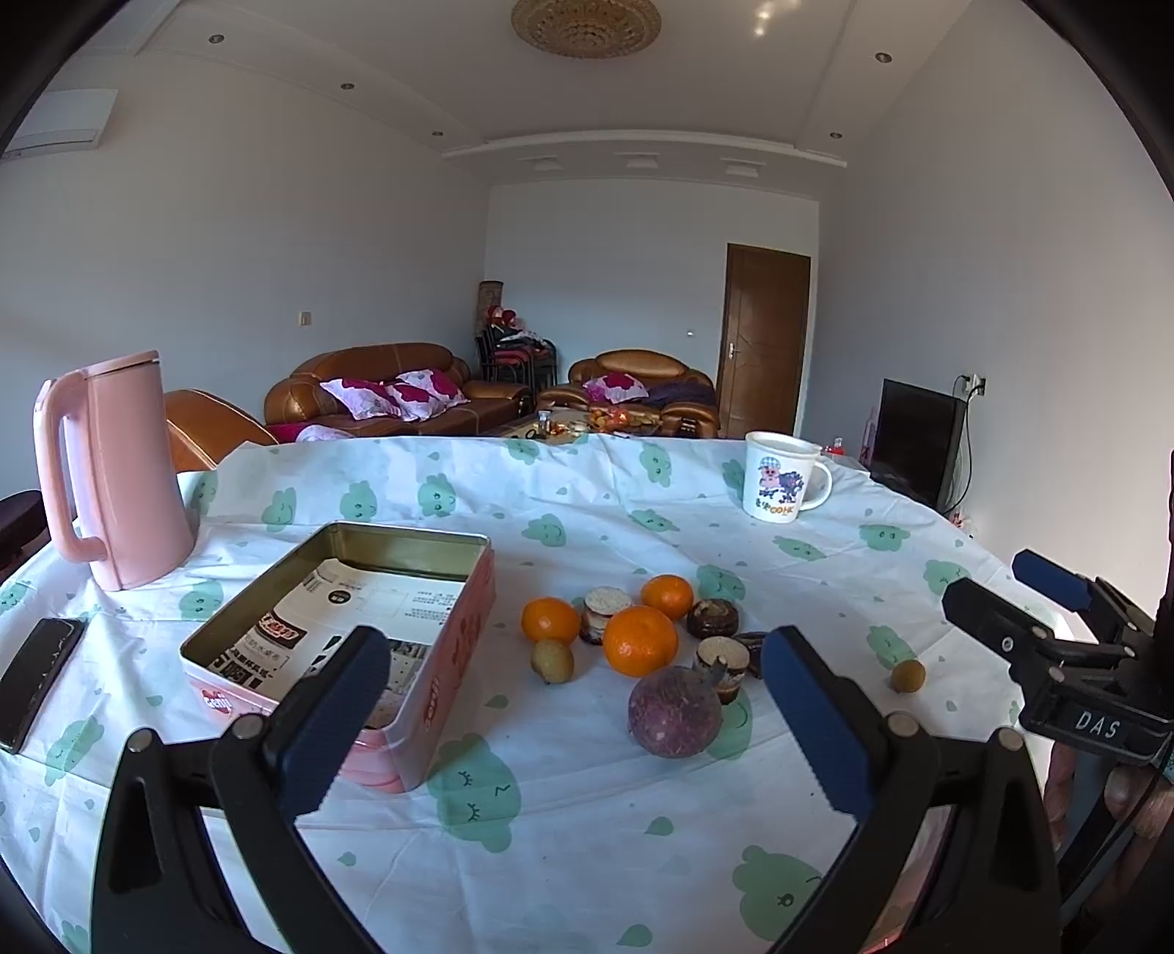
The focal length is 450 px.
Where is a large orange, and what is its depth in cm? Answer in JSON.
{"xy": [637, 637], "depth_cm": 25.6}
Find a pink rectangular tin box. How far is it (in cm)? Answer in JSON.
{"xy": [389, 759], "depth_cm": 16.0}
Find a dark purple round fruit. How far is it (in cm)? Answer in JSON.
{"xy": [674, 707], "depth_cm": 19.2}
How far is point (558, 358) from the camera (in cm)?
455.8
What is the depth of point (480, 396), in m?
3.578
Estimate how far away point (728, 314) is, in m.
4.013
